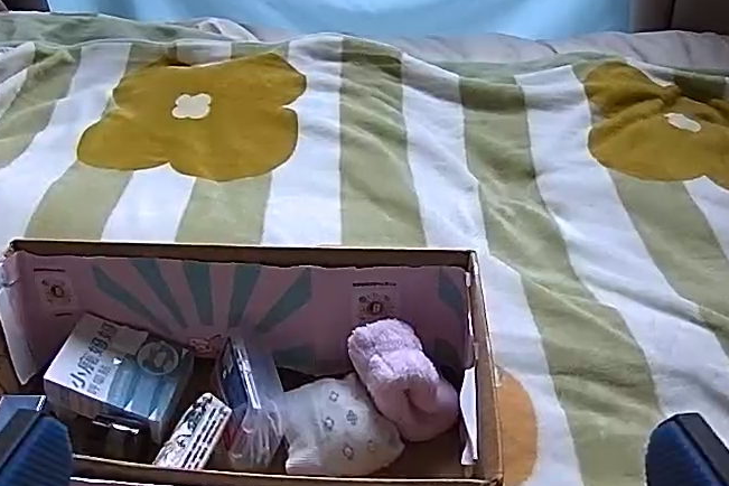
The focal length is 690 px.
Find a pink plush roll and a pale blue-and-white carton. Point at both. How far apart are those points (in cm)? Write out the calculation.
Pink plush roll: at (404, 368), depth ~ 37.2 cm
Pale blue-and-white carton: at (119, 383), depth ~ 41.5 cm
Offset in the image plane ~ 18.0 cm
Depth offset = 41.5 - 37.2 = 4.3 cm
Total distance = sqrt(offset in the image plane**2 + depth offset**2) = sqrt(18.0**2 + 4.3**2) = 18.5 cm
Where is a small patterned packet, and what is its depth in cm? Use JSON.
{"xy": [195, 435], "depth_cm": 36.9}
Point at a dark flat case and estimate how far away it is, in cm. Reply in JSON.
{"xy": [246, 374], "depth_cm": 39.3}
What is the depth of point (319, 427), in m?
0.379
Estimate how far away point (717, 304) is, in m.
0.488
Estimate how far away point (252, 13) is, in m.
1.169
